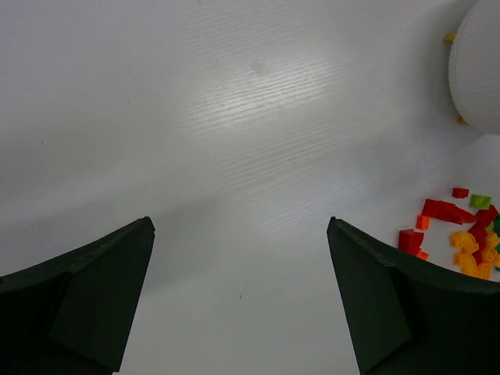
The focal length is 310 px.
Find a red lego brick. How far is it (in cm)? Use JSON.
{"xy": [410, 238], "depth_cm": 32.5}
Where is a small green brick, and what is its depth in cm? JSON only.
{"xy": [481, 202], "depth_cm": 36.1}
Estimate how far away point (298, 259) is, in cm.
29.9
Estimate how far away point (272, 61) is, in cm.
25.6
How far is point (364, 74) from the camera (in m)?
0.287
